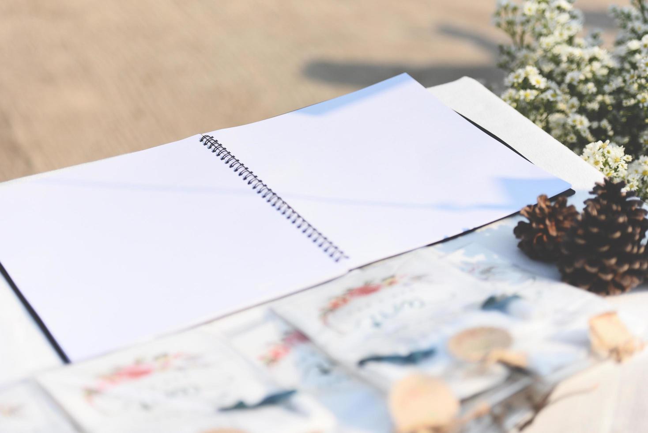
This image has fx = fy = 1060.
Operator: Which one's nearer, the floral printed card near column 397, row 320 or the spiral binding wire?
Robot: The floral printed card.
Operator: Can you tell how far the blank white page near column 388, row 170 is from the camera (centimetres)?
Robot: 87.2 centimetres.
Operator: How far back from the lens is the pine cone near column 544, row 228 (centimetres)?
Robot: 78.9 centimetres.
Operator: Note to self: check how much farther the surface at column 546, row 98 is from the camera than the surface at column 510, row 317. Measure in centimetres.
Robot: 44.3 centimetres.
